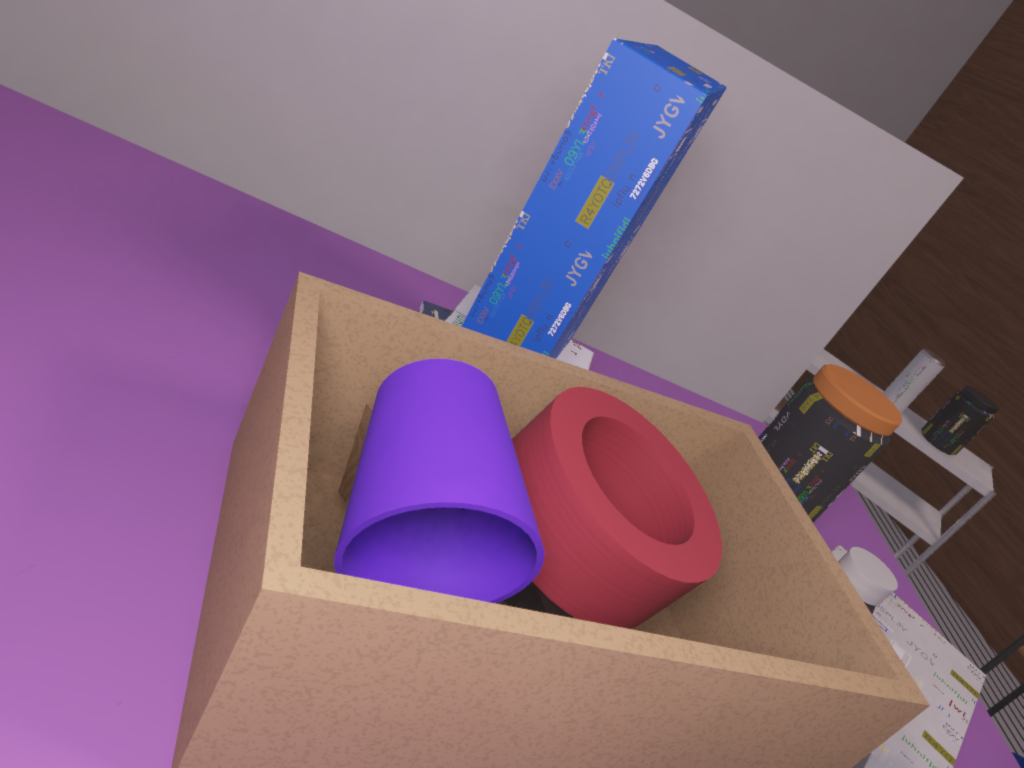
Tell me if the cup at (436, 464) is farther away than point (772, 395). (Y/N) N.
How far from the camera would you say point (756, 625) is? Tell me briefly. It's 437 mm away.
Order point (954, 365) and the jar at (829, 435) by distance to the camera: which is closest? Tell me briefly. That's the jar at (829, 435).
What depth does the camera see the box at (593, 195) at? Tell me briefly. Looks like 446 mm.
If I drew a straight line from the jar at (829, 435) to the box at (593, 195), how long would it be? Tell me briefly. About 283 mm.
